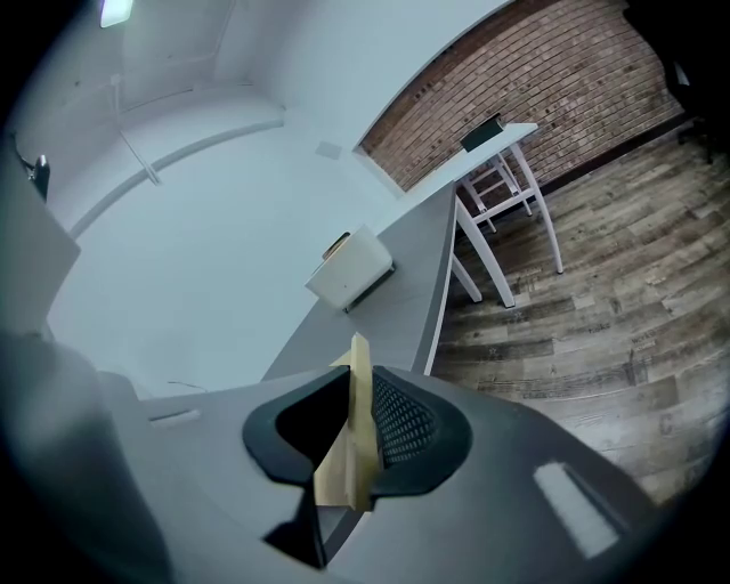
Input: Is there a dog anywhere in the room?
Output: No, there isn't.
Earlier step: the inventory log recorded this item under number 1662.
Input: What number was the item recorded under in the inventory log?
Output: Number 1662
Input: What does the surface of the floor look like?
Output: It has a wood-grain plank pattern in mixed greyish-brown tones.
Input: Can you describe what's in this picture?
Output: A wide-angle view from a gripper holding a thin yellowish piece over a grey surface, with a whitish box-like container ahead, a white-legged table and stool beyond, and a brick wall and wood-look floor in the background.
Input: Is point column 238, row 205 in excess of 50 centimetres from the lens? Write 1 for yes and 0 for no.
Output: 1
